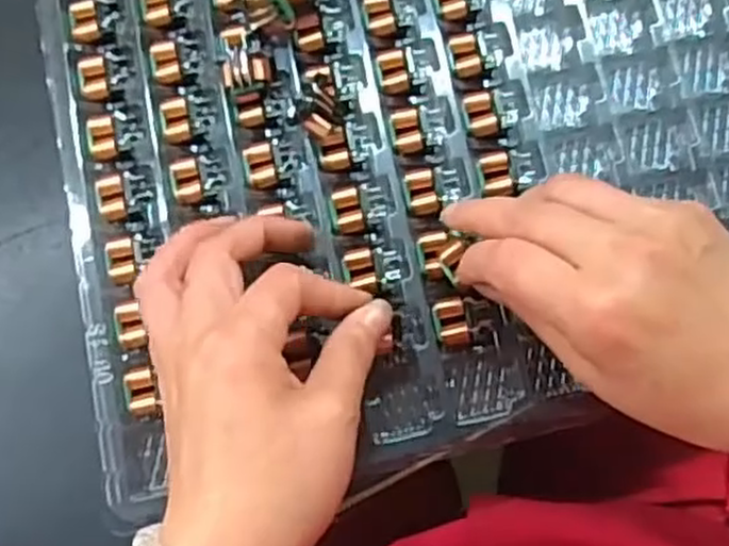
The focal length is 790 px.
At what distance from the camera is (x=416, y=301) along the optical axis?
320 millimetres

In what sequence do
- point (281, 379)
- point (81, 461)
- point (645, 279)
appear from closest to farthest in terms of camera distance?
1. point (645, 279)
2. point (281, 379)
3. point (81, 461)

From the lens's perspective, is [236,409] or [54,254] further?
[54,254]

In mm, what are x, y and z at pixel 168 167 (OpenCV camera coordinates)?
(-83, -45, 344)

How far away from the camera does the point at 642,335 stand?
234 millimetres

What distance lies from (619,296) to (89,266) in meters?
0.217

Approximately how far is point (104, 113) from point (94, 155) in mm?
20

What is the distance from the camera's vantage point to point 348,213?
0.334m

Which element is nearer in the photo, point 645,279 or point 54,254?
point 645,279

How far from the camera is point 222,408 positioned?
257 millimetres

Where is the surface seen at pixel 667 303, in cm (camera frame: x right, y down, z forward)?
(9.2, 0.9, 23.4)

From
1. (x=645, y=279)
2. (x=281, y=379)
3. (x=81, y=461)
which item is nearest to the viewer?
(x=645, y=279)

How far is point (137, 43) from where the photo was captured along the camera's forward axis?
1.165ft

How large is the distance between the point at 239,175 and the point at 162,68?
2.39 inches

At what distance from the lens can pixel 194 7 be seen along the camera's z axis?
356mm

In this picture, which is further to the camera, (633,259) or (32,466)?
(32,466)

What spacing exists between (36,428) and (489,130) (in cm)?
22.2

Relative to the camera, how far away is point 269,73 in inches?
13.40

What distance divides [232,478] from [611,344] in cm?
12.5

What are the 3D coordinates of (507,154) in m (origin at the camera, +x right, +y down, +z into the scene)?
(0.061, -0.050, 0.329)

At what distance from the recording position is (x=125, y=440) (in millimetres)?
319

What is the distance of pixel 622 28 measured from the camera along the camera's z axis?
34.9cm

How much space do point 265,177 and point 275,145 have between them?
1.4 centimetres
